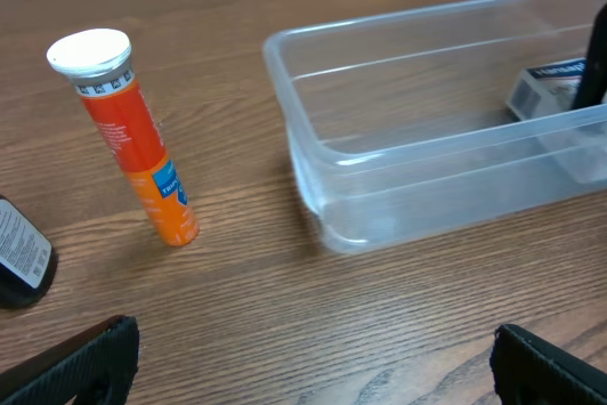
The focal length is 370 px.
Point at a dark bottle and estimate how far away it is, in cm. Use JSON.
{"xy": [1, 256], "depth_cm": 20.3}
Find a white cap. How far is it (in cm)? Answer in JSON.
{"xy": [90, 51], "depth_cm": 15.9}
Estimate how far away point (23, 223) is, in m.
0.224
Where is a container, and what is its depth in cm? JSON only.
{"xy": [420, 161], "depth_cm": 18.4}
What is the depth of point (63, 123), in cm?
35.7
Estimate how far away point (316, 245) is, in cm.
25.7
